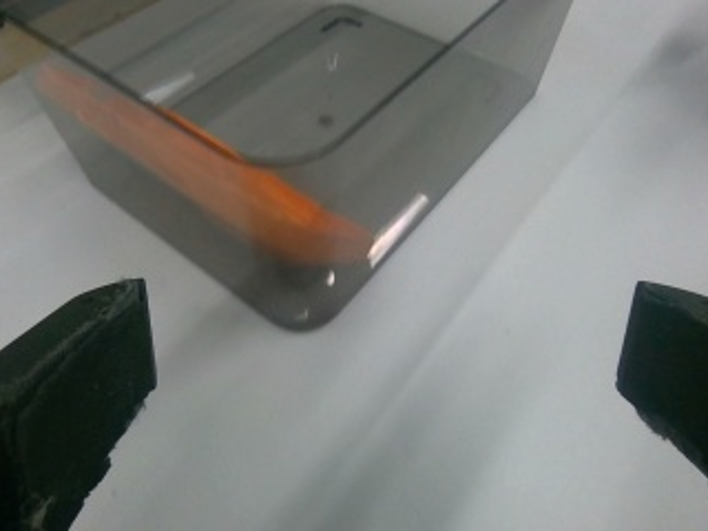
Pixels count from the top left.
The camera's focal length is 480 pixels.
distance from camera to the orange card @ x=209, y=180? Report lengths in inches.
Around 6 in.
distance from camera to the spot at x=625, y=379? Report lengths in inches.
Around 3 in.
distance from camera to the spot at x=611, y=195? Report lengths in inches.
Around 10 in.
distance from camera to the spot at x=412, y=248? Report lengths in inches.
Around 9 in.
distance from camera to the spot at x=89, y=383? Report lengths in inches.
Around 3 in.
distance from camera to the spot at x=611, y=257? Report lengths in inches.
Around 9 in.
